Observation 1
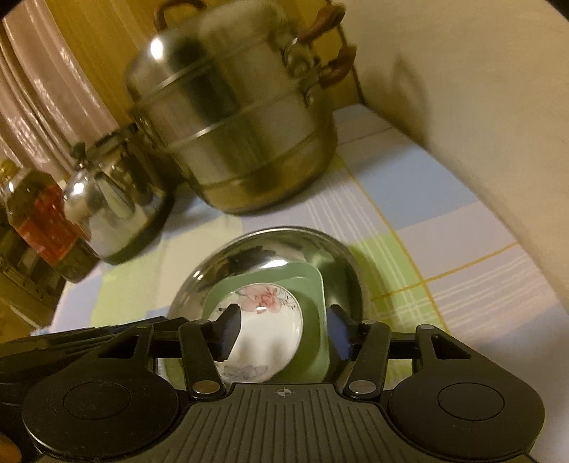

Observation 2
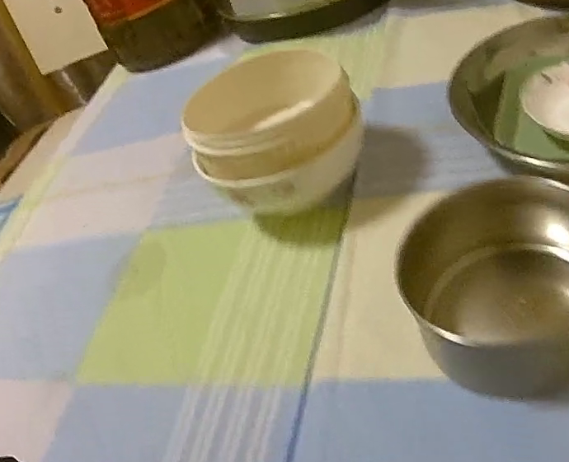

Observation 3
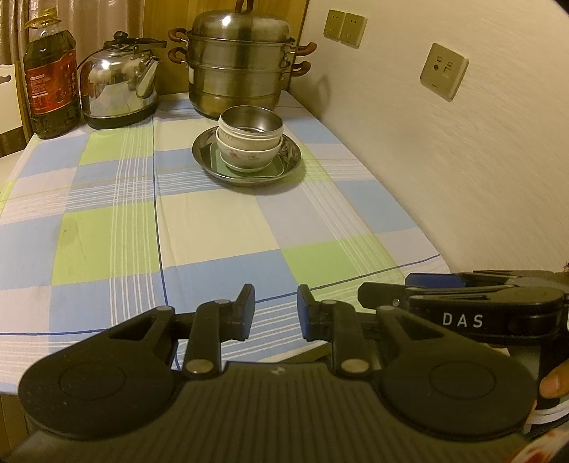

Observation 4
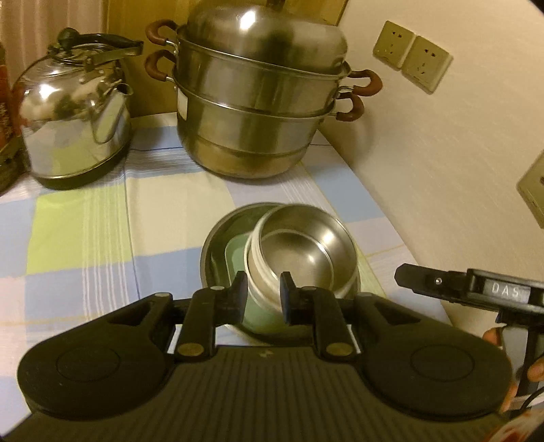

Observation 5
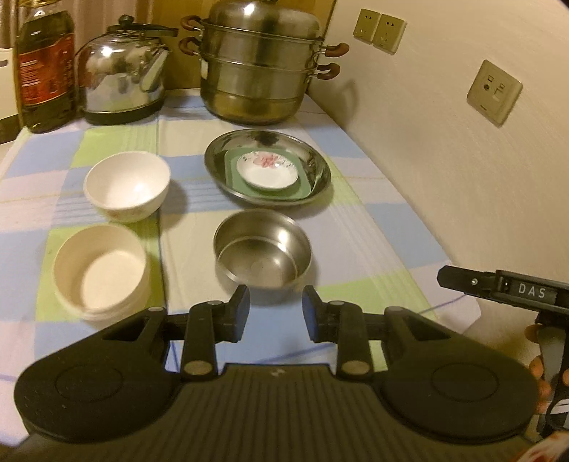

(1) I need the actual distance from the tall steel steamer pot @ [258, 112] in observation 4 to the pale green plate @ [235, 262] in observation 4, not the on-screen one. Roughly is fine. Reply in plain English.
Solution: Best guess: 21 centimetres.
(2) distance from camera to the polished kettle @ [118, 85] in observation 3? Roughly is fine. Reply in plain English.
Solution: 50 centimetres or so.
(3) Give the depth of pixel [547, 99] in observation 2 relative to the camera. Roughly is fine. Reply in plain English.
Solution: 42 centimetres or so.
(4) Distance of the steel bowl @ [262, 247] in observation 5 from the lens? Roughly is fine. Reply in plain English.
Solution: It's about 36 centimetres away.
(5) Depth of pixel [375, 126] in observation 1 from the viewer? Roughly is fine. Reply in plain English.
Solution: About 43 centimetres from the camera.
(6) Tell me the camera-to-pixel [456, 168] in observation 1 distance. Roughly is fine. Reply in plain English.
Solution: Around 29 centimetres.
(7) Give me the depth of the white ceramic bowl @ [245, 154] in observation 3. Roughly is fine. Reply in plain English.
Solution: 44 centimetres from the camera.
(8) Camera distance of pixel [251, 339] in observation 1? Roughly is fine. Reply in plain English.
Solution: It's 25 centimetres away.
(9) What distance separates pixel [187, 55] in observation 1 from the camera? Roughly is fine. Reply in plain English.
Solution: The camera is 22 centimetres from pixel [187, 55] in observation 1.
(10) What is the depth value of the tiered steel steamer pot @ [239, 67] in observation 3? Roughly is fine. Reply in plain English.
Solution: Maybe 53 centimetres.
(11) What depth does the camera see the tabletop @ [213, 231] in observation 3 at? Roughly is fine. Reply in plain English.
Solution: I'd say 40 centimetres.
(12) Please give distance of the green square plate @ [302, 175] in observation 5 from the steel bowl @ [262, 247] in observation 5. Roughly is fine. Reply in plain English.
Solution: I get 17 centimetres.
